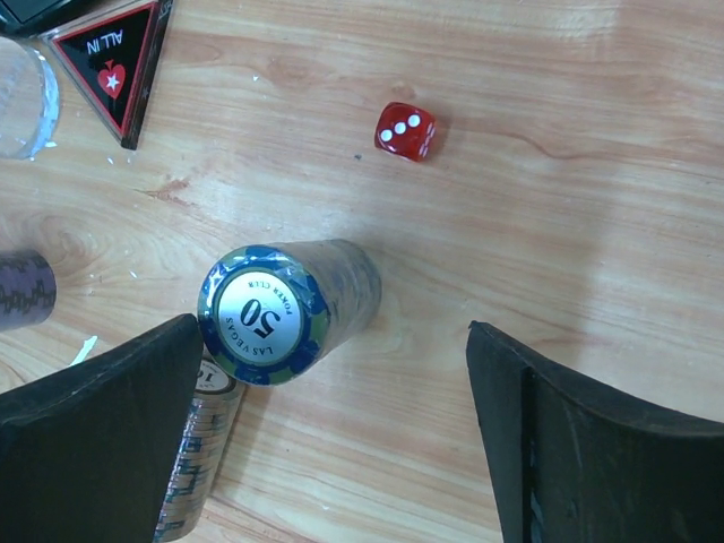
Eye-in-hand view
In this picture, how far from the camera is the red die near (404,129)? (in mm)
About 168 millimetres.
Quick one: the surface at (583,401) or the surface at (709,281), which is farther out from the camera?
The surface at (709,281).
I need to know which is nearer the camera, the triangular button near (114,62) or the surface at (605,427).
The surface at (605,427).
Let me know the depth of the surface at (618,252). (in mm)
About 170 millimetres.
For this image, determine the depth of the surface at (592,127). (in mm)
About 168 millimetres.
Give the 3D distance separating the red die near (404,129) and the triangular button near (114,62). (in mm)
About 138 millimetres.
